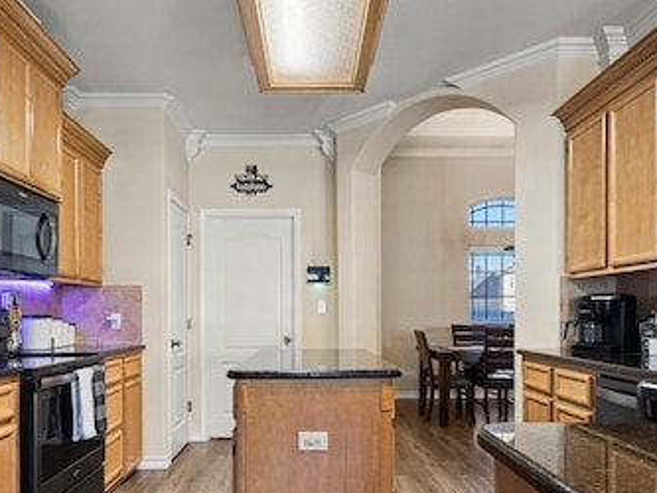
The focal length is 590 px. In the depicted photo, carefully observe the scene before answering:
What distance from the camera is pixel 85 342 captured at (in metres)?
4.43

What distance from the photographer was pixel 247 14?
8.13 feet

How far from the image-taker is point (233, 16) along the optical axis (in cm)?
333

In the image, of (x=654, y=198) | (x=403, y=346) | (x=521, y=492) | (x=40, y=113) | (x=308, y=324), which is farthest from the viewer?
(x=403, y=346)

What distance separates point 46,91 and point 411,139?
4.67 metres

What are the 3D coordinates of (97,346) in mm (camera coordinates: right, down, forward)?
(-1620, 716, 4204)

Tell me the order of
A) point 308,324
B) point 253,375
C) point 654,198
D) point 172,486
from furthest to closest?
1. point 308,324
2. point 172,486
3. point 654,198
4. point 253,375

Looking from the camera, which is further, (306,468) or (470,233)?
(470,233)

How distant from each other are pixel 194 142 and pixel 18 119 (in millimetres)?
2496

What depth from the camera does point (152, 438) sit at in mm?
4339

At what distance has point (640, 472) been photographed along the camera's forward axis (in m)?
0.89

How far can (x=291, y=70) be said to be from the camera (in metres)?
3.05

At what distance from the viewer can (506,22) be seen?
11.0 feet

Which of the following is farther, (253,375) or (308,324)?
(308,324)

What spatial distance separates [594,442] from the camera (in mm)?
1075

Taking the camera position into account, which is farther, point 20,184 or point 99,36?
point 99,36

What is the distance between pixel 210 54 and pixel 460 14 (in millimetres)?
1510

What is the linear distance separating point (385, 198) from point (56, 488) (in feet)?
17.5

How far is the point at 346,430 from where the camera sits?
7.33 feet

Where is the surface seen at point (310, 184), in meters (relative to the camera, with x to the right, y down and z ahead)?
(-0.15, -0.54, 5.47)

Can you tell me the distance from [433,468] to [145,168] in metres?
3.05

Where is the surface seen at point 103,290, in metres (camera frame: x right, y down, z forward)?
(-1.67, 0.35, 4.50)

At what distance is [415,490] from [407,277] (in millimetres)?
3870
